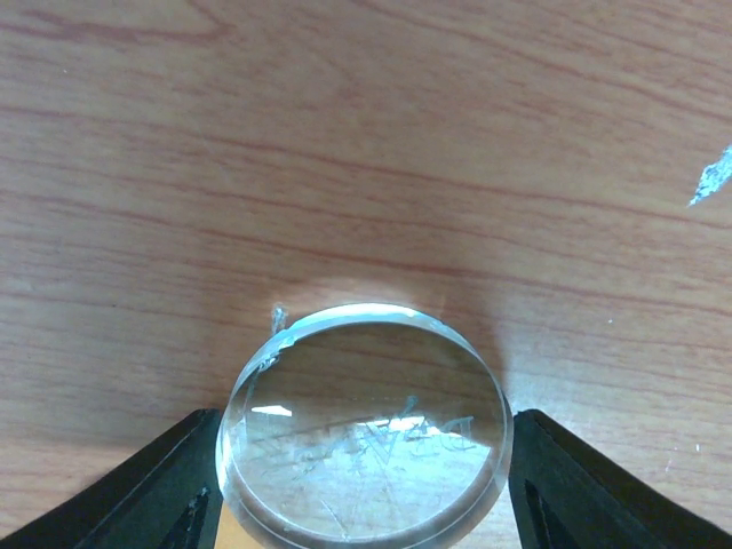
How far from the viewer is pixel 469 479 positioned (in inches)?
3.85

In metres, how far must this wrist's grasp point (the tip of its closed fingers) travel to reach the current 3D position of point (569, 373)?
0.05

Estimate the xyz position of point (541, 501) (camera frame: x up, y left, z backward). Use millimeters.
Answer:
(-41, -32, -80)

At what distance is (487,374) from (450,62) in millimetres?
62

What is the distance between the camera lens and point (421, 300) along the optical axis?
0.09 meters

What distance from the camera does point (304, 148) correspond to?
0.08 metres

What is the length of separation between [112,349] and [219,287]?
26 millimetres

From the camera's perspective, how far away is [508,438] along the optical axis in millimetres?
97

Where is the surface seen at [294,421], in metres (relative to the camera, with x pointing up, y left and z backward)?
(-0.030, 0.014, -0.092)

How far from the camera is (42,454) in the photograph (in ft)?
0.31

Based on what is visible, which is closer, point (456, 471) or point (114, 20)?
point (114, 20)

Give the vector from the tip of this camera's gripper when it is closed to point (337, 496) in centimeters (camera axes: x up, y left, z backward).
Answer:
(-1.3, 0.7, -0.1)

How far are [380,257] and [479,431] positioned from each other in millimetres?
43

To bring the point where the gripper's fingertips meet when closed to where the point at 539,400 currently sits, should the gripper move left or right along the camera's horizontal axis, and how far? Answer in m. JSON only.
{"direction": "right", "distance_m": 0.039}

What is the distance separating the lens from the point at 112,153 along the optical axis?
80 mm

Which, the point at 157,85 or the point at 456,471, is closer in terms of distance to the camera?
the point at 157,85

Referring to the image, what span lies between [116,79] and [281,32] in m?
0.03

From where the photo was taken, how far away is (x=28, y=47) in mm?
74

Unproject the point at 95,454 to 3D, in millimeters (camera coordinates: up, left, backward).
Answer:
(-39, 58, -96)

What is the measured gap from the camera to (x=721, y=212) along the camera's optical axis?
3.60 inches

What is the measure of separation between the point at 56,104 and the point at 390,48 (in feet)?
0.19

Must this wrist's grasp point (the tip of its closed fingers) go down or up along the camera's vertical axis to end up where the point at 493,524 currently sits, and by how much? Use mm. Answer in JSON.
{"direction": "down", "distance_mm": 27}

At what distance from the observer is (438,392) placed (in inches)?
3.66

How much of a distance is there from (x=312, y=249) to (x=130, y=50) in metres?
0.05
